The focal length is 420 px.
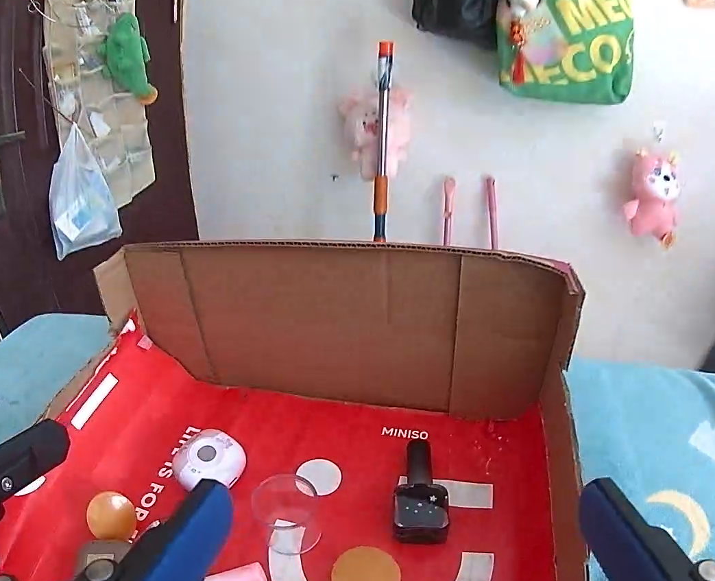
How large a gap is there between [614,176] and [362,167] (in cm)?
68.0

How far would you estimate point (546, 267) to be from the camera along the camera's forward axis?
238 mm

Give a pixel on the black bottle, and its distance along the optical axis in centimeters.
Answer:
(421, 496), 23.1 centimeters

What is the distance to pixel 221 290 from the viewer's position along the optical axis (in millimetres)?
320

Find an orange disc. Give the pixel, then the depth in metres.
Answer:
[366,575], 0.187 metres

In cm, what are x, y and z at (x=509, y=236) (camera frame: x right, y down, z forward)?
(42.6, -16.4, 114.2)

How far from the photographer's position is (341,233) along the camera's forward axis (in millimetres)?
1312

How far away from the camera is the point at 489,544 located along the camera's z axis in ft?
0.698

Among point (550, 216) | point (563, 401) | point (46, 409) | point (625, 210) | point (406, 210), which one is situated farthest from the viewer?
point (406, 210)

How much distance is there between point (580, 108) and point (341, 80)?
2.118ft

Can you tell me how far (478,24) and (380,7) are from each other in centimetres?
31.3

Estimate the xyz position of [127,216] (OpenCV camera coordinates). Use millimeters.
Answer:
(-681, -242, 1103)

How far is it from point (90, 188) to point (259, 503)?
919mm

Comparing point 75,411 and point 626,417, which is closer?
point 75,411

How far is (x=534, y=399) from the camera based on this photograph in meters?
0.290

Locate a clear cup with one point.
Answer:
(286, 513)

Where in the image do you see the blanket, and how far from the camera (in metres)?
(678, 469), 0.243 metres

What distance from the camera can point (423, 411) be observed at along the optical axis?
32.0 centimetres

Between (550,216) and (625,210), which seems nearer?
(625,210)

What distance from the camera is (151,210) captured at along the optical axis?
3.949 feet

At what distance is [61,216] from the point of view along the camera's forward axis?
2.647 ft
